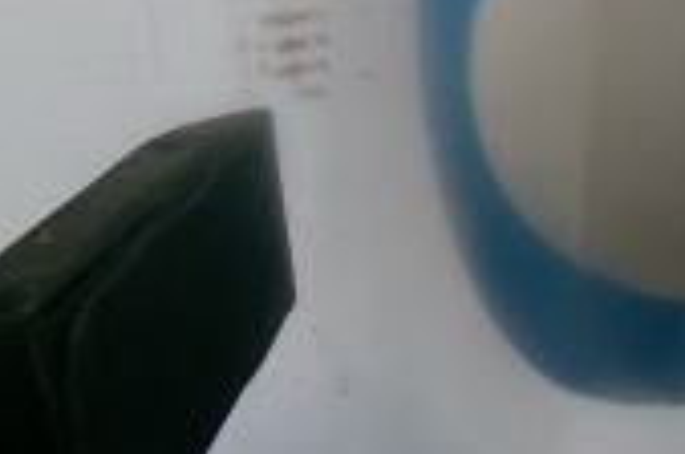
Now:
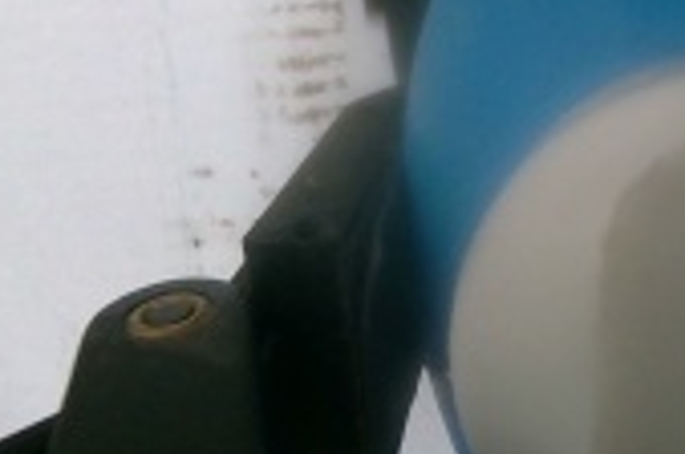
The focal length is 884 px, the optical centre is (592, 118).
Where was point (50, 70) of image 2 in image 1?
[33, 25]
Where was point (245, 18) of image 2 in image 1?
out of view
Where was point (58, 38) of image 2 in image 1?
out of view
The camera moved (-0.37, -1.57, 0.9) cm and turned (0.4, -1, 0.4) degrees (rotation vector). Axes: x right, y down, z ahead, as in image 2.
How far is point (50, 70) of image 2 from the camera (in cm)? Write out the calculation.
In image 1: (33, 25)
Lens distortion: small
Without the rotation = (33, 25) rotated by (-0.4, 1, -0.4) degrees = (54, 36)
Disparity in y = 36 - 70 = -34 px
Pixels from centre = 36 - 118 = -82 px
Depth = (focal length * move down - pixels from centre * move ahead) / disparity = (884 * (-1.57) - (-82) * 0.9) / (-34) = (-1387.88 - (-73.8)) / (-34) = -1314.08 / (-34) = 38.6 cm
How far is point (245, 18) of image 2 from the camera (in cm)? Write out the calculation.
In image 1: out of view, so can't triangulate
Estimated depth: about 37.0 cm
